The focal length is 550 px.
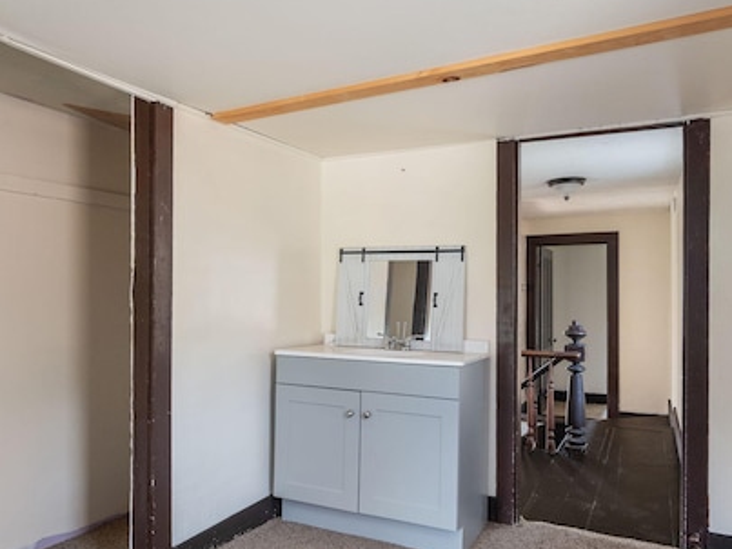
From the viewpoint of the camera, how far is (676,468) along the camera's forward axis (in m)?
3.69

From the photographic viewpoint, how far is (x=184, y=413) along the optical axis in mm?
2483

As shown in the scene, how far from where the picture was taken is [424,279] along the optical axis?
3.09 meters

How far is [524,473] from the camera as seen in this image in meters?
3.71

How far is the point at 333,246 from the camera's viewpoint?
340 cm

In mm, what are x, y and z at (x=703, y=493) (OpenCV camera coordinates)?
(1551, 1004, 2370)

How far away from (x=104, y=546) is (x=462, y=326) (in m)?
2.08

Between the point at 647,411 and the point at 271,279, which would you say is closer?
the point at 271,279

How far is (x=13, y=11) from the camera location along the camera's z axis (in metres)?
1.75

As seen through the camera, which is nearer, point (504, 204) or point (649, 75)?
point (649, 75)

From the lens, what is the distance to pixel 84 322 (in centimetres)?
291

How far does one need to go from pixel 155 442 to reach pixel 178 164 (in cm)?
120

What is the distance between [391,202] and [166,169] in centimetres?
126

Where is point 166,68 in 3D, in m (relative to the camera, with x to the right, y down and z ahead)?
(-0.73, -0.75, 2.13)

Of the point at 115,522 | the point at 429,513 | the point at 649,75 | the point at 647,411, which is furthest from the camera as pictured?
the point at 647,411

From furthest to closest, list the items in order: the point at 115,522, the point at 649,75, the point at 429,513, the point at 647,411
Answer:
1. the point at 647,411
2. the point at 115,522
3. the point at 429,513
4. the point at 649,75

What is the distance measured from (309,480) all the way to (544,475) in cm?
175

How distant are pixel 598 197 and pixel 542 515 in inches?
113

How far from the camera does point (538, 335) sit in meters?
5.90

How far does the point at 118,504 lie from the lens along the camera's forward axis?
119 inches

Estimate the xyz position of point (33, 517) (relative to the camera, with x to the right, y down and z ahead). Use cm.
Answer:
(-155, 114, 264)

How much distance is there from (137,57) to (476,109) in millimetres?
1345

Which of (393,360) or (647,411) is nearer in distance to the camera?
(393,360)
